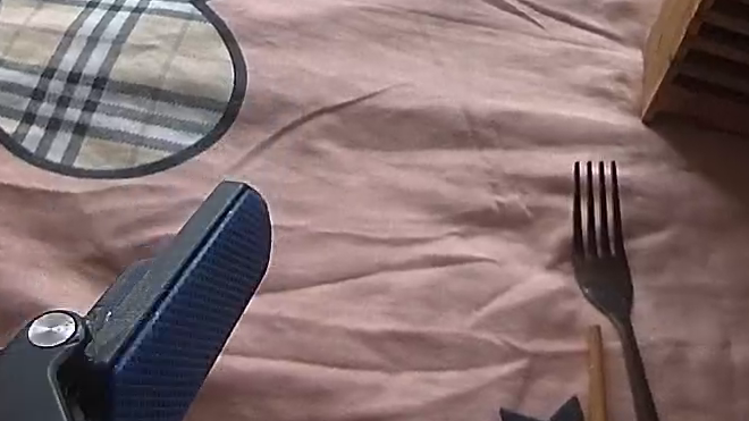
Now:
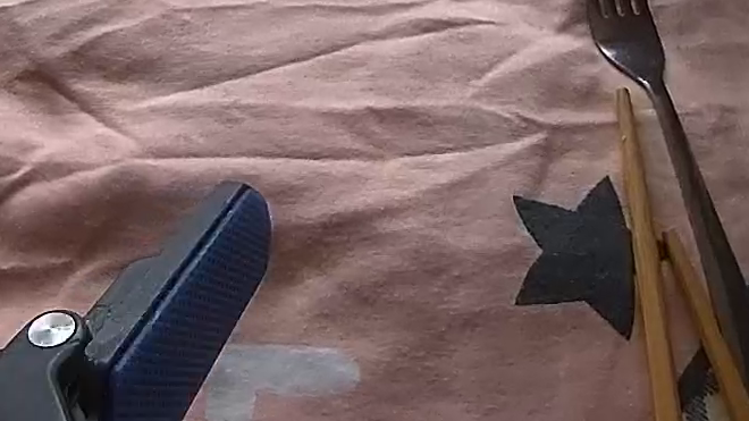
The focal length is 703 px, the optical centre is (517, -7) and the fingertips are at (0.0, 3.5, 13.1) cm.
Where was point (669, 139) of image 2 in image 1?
[629, 368]
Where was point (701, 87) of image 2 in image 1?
[661, 323]
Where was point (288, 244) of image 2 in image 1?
out of view
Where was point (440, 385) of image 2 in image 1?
out of view
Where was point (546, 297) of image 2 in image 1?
out of view
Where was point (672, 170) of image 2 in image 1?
[629, 393]
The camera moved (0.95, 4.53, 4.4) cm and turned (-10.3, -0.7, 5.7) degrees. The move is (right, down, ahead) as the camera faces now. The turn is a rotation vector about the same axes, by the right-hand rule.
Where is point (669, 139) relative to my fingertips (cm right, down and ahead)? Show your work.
Same point in image 1: (629, 368)
Lens distortion: too large to triangulate
Depth by eye ≈ 20.3 cm
Right of the camera ≈ 4.5 cm
Down from the camera ≈ 4.4 cm
Offset = (right, down, depth) - fingertips = (4.5, 4.4, 20.3) - (0.0, 3.5, 13.1) = (4.5, 0.9, 7.2) cm
Between the fingers? no
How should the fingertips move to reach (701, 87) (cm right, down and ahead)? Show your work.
Same point in image 1: (661, 323)
Lens distortion: too large to triangulate
Depth by eye ≈ 21.9 cm
Right of the camera ≈ 5.9 cm
Down from the camera ≈ 3.0 cm
Offset = (right, down, depth) - fingertips = (5.9, 3.0, 21.9) - (0.0, 3.5, 13.1) = (5.9, -0.5, 8.8) cm
Between the fingers? no
